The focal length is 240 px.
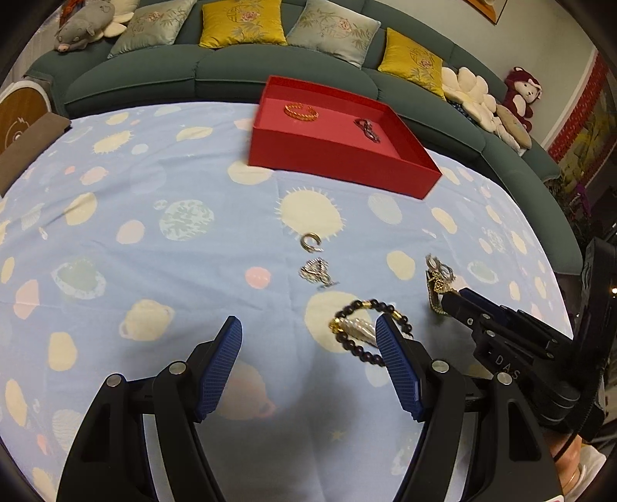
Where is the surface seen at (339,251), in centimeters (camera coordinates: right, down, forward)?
(2.6, -0.8, 21.4)

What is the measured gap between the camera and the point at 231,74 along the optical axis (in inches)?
24.42

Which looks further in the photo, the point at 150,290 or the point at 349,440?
the point at 150,290

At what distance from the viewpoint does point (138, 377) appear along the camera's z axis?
11.4 centimetres

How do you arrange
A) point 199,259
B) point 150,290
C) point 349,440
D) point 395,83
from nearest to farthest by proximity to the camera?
point 349,440 < point 150,290 < point 199,259 < point 395,83

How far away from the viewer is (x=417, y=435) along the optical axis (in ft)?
0.449

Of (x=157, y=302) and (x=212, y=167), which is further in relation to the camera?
(x=212, y=167)

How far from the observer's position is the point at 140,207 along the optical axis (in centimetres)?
18.3

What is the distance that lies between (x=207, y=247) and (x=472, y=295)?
23.2 cm

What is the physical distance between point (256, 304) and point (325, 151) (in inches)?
6.74

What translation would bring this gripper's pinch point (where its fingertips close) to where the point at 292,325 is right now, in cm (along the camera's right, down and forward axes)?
(-1.2, 1.2, 3.6)

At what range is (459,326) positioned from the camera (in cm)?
20.3

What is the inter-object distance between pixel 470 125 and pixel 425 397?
4.528ft

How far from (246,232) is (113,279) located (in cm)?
12.3

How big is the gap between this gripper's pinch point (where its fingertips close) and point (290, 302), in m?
0.047

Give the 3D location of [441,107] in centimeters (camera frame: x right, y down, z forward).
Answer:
(63.7, -73.7, 85.2)

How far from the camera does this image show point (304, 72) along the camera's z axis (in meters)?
0.674

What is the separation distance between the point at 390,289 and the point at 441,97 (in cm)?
137.2

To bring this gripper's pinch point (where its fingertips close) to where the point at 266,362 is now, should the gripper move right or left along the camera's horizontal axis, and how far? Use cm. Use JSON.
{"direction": "left", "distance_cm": 2.9}

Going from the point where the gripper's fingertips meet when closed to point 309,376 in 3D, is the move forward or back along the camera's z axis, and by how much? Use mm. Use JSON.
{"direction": "forward", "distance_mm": 19}

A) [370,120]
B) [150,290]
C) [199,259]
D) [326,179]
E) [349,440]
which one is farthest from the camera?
[370,120]

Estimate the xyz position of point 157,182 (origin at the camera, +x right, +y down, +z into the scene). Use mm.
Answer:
(-159, -81, 204)

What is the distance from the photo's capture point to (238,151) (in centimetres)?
25.7

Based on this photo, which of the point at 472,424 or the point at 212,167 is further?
the point at 212,167

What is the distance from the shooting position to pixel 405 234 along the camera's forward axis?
0.252 meters

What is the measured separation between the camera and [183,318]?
147mm

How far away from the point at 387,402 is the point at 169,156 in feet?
1.079
